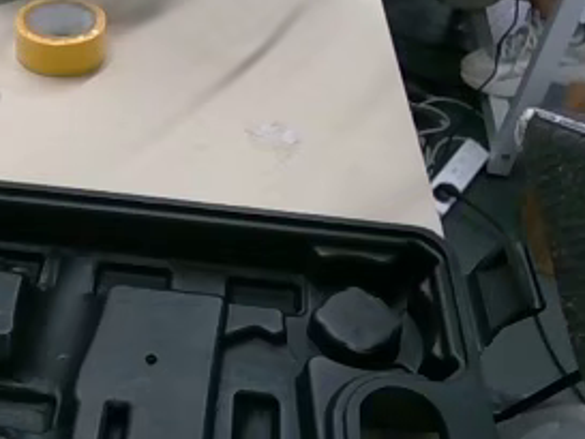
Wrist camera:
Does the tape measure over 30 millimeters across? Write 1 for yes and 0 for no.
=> 1
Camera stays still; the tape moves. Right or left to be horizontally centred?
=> right
